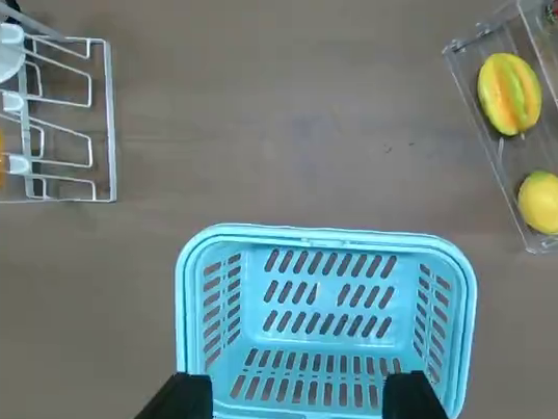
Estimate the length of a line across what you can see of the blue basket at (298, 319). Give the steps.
True size ≈ 32.0 cm
Endpoints: (177, 324), (471, 341)
Apparent size = √((471 - 177)² + (341 - 324)²) = 294 px
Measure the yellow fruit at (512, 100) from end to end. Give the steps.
True size ≈ 10.3 cm
Endpoints: (494, 54), (524, 130)
Apparent size = √((524 - 494)² + (130 - 54)²) = 82 px
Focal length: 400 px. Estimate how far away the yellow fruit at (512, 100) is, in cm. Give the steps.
Depth = focal length · true size / apparent size = 400 · 10.3 / 82 = 50.2 cm
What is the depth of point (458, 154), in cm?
56.9
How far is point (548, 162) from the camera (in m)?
0.564
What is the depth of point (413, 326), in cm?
59.8
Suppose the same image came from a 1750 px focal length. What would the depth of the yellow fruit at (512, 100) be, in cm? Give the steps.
Depth = focal length · true size / apparent size = 1750 · 10.3 / 82 = 219.8 cm
